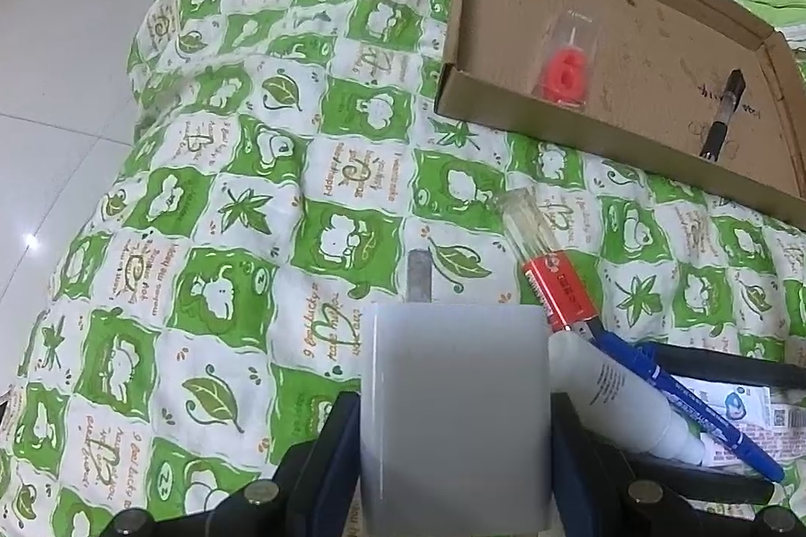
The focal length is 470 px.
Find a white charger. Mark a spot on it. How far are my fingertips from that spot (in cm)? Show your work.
Where the fingertips would meet: at (454, 402), depth ≈ 13.1 cm
White charger: at (456, 390), depth ≈ 10.1 cm
Ahead = object depth − fingertip depth = 10.1 − 13.1 = -3.0 cm
Right of the fingertips ≈ 0.1 cm
Down from the fingertips ≈ -1.1 cm
Distance = √(ahead² + right² + down²) = √((-3.0)² + 0.1² + (-1.1)²) = 3.2 cm
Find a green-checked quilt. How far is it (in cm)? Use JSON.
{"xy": [195, 338], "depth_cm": 15.2}
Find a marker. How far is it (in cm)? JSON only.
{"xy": [629, 356], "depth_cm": 18.3}
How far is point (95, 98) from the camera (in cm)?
73.1
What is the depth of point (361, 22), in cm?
23.6
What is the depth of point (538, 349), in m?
0.10
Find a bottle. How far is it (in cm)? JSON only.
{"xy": [616, 404], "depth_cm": 16.1}
